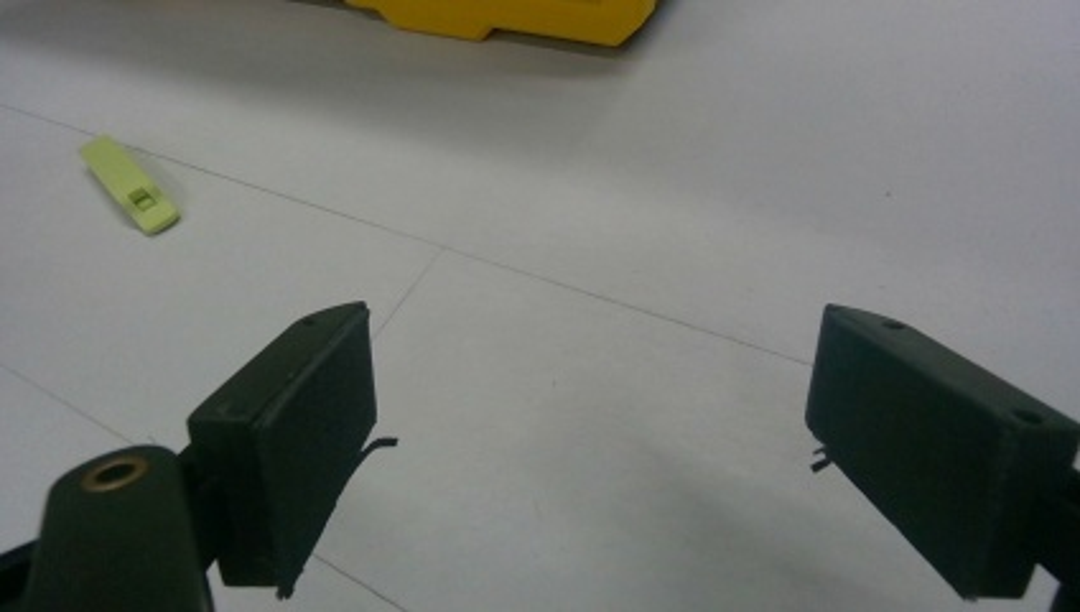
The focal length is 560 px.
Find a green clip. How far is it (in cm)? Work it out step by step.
Pixel: (133, 189)
Endpoints: (113, 198), (144, 171)
Size in the image = √((144 - 113)² + (198 - 171)²) = 41 px
Actual size ≈ 1.4 cm
Depth = focal length · actual size / size in the image = 560 · 1.4 / 41 = 19.1 cm
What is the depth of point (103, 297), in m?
0.179
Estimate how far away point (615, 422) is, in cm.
13.8
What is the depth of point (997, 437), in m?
0.060
